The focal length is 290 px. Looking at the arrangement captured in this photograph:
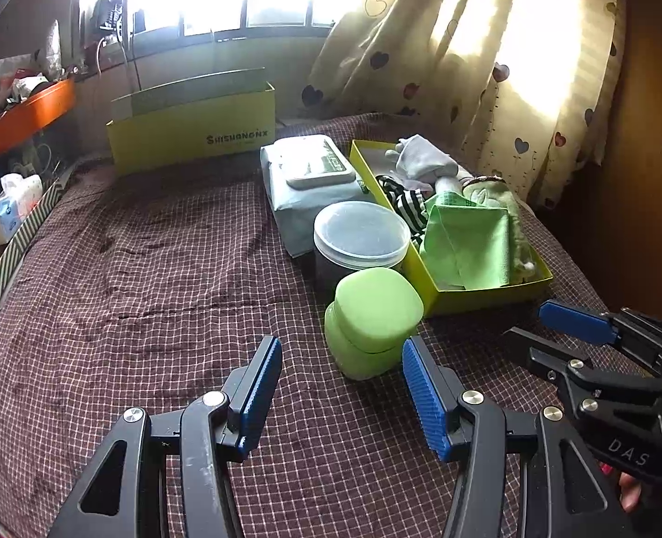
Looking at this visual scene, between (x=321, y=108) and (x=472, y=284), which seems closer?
(x=472, y=284)

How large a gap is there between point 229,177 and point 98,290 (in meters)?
0.218

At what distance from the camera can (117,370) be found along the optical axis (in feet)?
0.537

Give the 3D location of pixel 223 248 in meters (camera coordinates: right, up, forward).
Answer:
(-0.103, 0.020, 0.261)

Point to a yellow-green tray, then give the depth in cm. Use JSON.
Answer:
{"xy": [480, 300], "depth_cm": 21.2}

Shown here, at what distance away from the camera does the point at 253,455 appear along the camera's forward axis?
0.466 ft

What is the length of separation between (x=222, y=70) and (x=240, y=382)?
0.635 m

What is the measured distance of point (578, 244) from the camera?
726 millimetres

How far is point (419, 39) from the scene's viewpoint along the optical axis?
1.435 ft

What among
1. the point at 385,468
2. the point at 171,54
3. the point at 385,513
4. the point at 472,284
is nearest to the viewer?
the point at 385,513

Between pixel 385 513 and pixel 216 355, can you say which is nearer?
pixel 385 513

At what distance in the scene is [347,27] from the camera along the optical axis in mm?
446

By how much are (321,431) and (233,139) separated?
40.1cm

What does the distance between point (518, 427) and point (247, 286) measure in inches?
8.29

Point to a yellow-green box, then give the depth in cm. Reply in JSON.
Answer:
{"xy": [193, 130], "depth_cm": 35.3}

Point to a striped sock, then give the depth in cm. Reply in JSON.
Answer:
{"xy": [404, 203], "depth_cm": 27.4}

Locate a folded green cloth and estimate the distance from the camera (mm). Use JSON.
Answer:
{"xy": [467, 242], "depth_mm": 239}

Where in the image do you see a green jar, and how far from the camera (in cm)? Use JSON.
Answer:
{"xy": [371, 321], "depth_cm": 15.0}

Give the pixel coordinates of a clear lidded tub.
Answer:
(360, 237)

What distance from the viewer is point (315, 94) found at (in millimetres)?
540

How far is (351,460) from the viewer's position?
0.144 m

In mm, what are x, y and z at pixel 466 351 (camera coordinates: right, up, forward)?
(107, -66, 202)

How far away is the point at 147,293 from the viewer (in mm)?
216
